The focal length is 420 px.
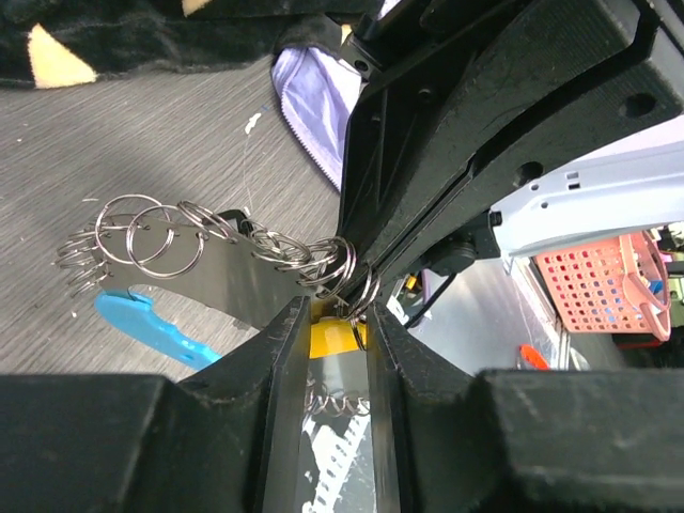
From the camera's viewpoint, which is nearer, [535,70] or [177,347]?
[535,70]

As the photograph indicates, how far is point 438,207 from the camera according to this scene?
140mm

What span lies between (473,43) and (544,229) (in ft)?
0.882

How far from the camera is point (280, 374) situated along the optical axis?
8.0cm

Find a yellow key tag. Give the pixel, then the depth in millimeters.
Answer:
[333, 337], 160 millimeters

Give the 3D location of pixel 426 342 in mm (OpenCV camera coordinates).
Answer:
(104, 103, 515)

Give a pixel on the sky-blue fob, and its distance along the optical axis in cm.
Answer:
[144,325], 19.3 cm

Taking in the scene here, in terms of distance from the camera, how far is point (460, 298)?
23.61 inches

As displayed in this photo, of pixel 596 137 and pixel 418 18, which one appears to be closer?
pixel 596 137

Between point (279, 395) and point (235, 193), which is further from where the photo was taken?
point (235, 193)

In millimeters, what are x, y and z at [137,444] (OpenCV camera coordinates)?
(-15, 14, 31)

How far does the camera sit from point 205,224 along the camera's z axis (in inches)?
5.57

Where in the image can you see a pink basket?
[609,283]

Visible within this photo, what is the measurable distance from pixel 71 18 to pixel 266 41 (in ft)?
0.571

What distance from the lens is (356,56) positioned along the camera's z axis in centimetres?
16.4

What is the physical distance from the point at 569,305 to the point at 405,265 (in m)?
0.836

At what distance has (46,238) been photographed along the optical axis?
254 millimetres

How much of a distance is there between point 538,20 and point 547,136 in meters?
0.034

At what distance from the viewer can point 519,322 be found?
2.399ft

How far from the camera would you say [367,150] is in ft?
0.557
